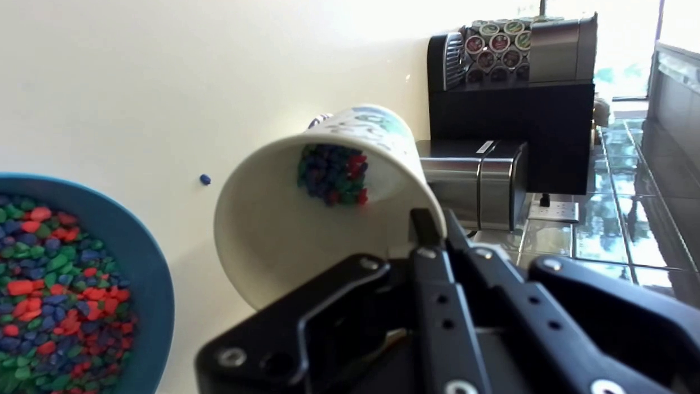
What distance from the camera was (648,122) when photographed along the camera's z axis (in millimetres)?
1581

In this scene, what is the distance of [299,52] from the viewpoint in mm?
465

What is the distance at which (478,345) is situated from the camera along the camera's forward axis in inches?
3.45

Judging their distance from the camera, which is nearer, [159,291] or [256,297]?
[256,297]

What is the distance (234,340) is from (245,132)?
328 mm

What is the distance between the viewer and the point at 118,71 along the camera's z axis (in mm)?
286

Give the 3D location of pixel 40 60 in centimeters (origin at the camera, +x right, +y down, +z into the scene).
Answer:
(-18.1, -8.0, 24.5)

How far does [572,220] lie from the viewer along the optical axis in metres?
0.98

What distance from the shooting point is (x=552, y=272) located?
116 mm

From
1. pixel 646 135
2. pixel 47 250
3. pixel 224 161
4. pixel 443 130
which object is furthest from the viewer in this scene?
pixel 646 135

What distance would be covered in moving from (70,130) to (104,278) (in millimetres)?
96

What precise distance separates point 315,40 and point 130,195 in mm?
293

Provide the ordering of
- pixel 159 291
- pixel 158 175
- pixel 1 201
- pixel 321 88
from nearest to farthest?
1. pixel 1 201
2. pixel 159 291
3. pixel 158 175
4. pixel 321 88

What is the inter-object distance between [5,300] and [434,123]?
0.79 m

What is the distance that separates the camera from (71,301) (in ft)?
0.76

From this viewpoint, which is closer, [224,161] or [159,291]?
[159,291]

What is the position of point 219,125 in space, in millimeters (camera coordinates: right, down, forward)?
(-116, -63, 368)

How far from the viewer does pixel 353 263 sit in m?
0.12

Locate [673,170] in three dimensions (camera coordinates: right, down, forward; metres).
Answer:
(0.902, -0.073, 1.145)

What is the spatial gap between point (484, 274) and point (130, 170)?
26.9cm

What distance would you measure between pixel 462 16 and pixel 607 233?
642mm

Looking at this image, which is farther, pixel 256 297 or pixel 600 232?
pixel 600 232

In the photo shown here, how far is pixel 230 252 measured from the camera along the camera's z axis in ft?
0.54
